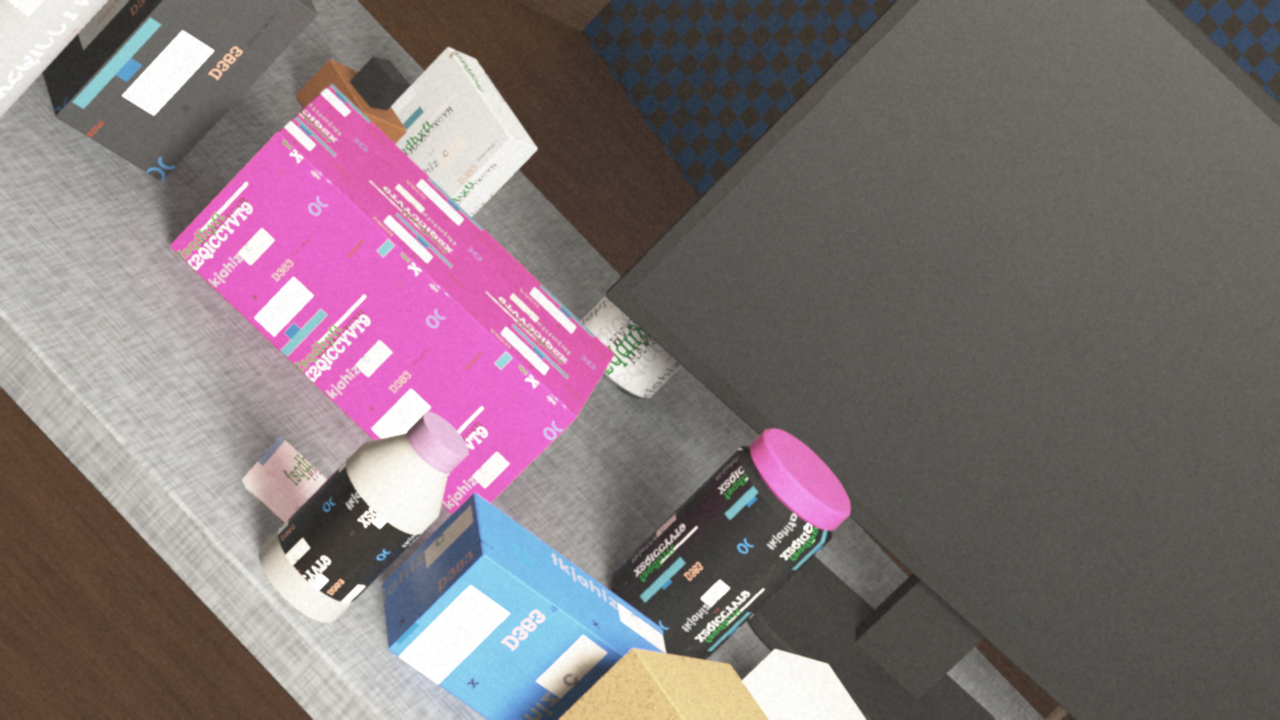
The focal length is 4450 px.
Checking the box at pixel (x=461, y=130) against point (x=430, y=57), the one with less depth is the box at pixel (x=461, y=130).
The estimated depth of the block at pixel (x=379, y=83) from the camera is 276 cm.
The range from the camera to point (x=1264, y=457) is 270 cm.
